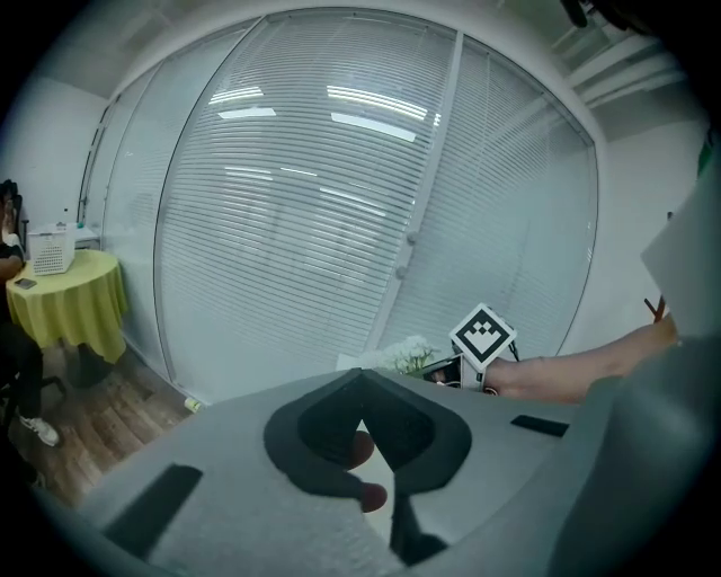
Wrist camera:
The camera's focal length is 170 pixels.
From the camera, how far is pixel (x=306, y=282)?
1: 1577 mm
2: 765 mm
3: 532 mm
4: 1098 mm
3

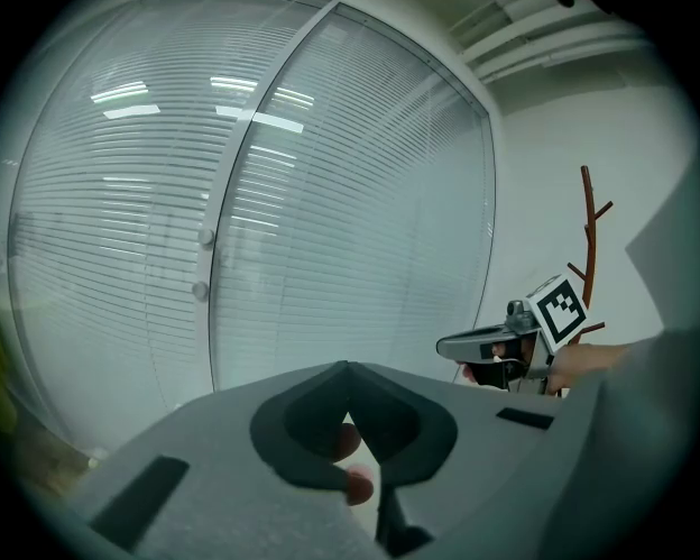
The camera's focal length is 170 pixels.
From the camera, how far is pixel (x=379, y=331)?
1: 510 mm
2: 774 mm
1

